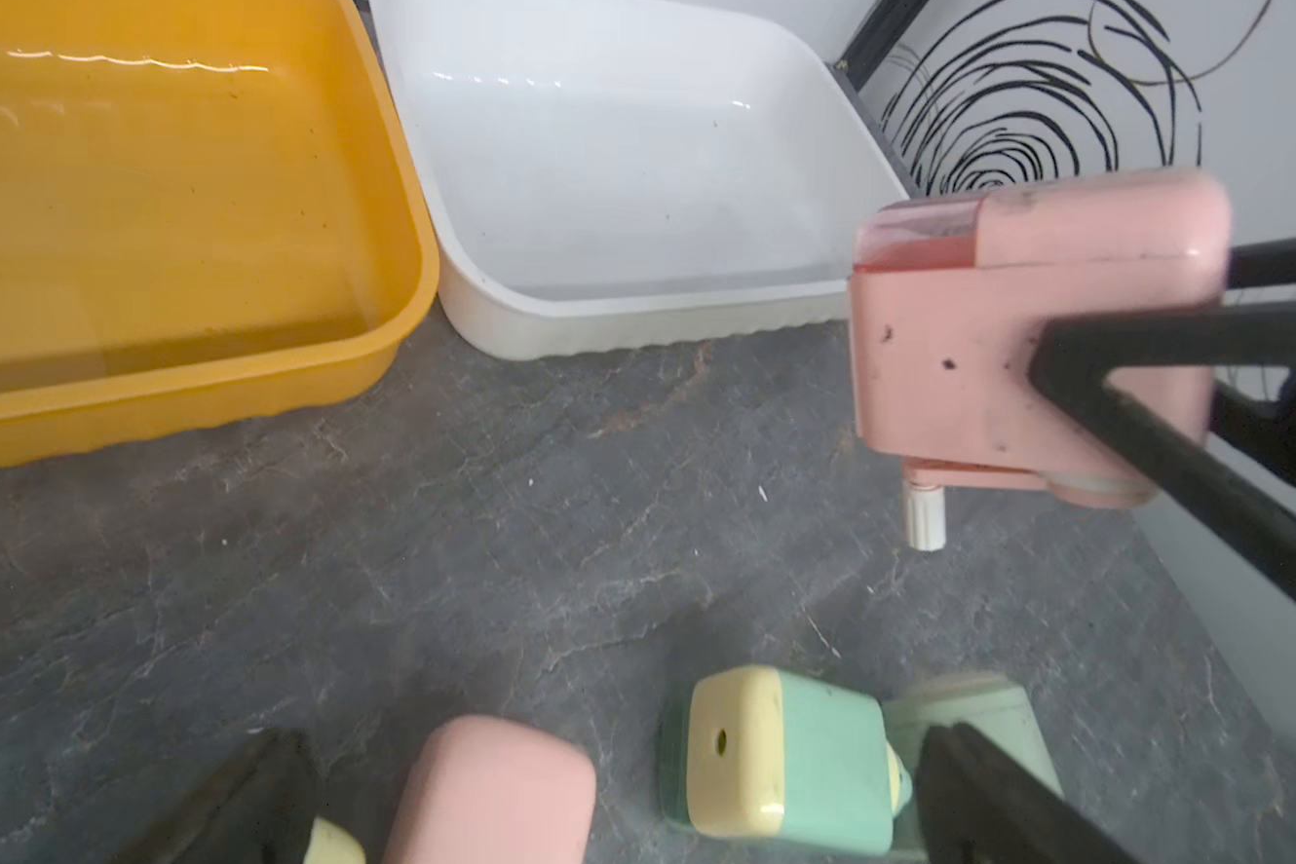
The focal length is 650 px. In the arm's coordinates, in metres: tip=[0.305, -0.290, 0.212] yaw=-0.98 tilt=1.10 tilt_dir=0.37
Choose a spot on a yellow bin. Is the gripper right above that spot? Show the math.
Yellow bin: at (56, 220)
Spot straight below the gripper: (441, 799)
Error right in the picture ≈ -0.197 m
Error up in the picture ≈ 0.218 m
Picture right, in the arm's axes = (cos(yaw), sin(yaw)) = (cos(-0.98), sin(-0.98)) = (0.557, -0.830)
Picture up, in the arm's axes = (-sin(yaw), cos(yaw)) = (0.830, 0.557)
Move = error right × picture right + error up × picture up = -0.197 × (0.557, -0.830) + 0.218 × (0.830, 0.557) = (0.071, 0.285) m
Target = tip + move = (0.305, -0.290) + (0.071, 0.285) = (0.376, -0.005) m
Length of the move = √(0.071² + 0.285²) = 0.294 m
Lined up (within 0.02 m)? 0.294 ≥ 0.02, so no
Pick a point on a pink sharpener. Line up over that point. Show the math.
Pink sharpener: at (972, 269)
Spot straight below the gripper: (441, 799)
Error right in the picture ≈ 0.087 m
Error up in the picture ≈ 0.098 m
Picture right, in the arm's axes = (cos(yaw), sin(yaw)) = (cos(-0.98), sin(-0.98)) = (0.557, -0.830)
Picture up, in the arm's axes = (-sin(yaw), cos(yaw)) = (0.830, 0.557)
Move = error right × picture right + error up × picture up = 0.087 × (0.557, -0.830) + 0.098 × (0.830, 0.557) = (0.130, -0.018) m
Target = tip + move = (0.305, -0.290) + (0.130, -0.018) = (0.435, -0.308) m
Length of the move = √(0.130² + (-0.018)²) = 0.131 m
Already lined up (within 0.02 m)? 0.131 ≥ 0.02, so no
